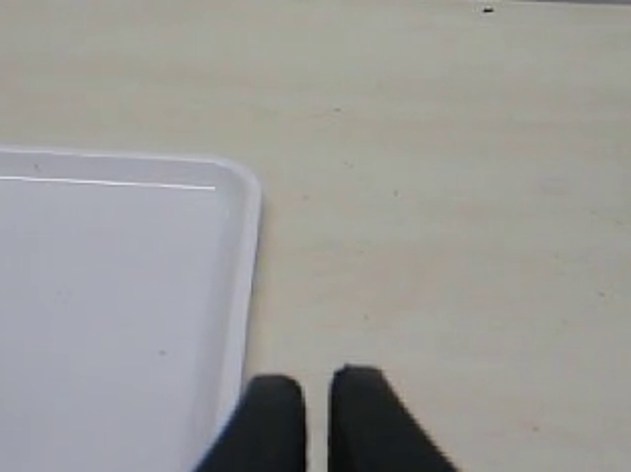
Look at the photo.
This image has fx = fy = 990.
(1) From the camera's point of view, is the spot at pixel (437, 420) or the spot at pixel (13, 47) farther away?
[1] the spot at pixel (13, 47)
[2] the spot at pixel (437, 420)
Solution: 1
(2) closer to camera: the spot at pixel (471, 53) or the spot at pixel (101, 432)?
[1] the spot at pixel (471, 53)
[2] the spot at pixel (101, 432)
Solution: 2
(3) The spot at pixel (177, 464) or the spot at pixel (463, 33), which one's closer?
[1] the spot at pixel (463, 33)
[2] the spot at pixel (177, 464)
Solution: 2
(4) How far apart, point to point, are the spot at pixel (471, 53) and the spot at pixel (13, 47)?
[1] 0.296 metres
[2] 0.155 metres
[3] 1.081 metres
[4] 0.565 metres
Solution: 1
